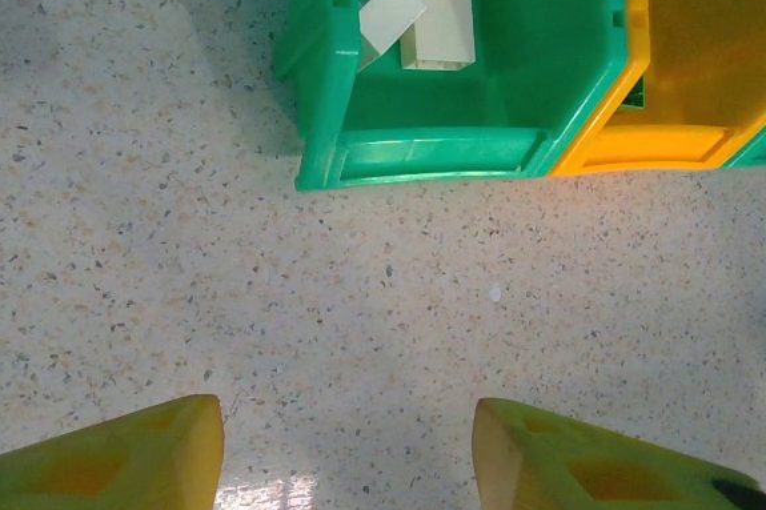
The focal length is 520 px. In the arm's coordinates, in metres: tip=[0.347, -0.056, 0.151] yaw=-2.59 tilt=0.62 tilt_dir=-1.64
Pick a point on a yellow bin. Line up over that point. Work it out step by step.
Yellow bin: pixel (702, 115)
Spot straight below the gripper: (225, 320)
Error right in the picture ≈ 0.254 m
Error up in the picture ≈ 0.104 m
Picture right, in the arm's axes = (cos(yaw), sin(yaw)) = (cos(-2.59), sin(-2.59)) = (-0.852, -0.524)
Picture up, in the arm's axes = (-sin(yaw), cos(yaw)) = (0.524, -0.852)
Move = error right × picture right + error up × picture up = 0.254 × (-0.852, -0.524) + 0.104 × (0.524, -0.852) = (-0.162, -0.222) m
Goal = tip + move = (0.347, -0.056) + (-0.162, -0.222) = (0.185, -0.278) m
Length of the move = √((-0.162)² + (-0.222)²) = 0.275 m
Lined up before moving (within 0.02 m)? 0.275 ≥ 0.02, so no
